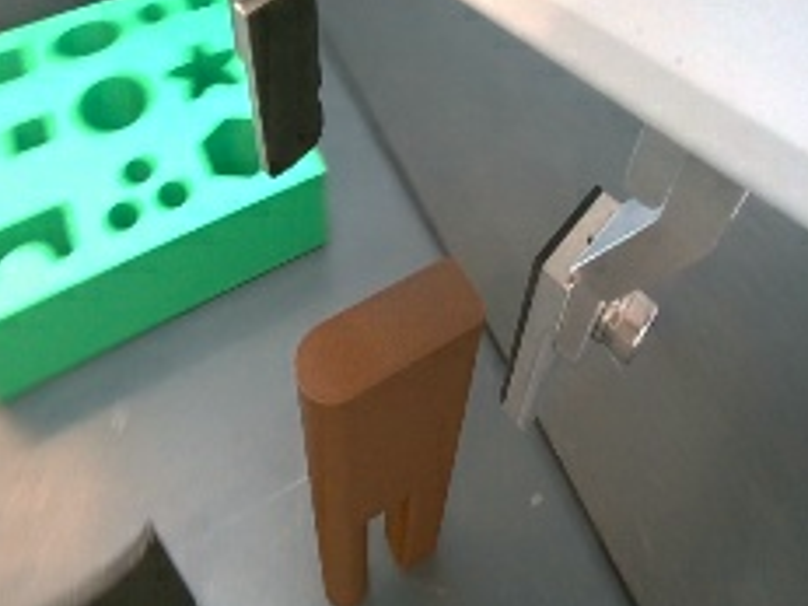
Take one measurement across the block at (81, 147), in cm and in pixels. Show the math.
True size ≈ 22.9 cm
Edge pixels: (23, 28), (164, 318)
Size in pixels = √((164 − 23)² + (318 − 28)²) = 322 px
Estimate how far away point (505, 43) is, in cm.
36.6
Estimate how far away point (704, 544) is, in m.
0.259
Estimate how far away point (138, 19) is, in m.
0.437
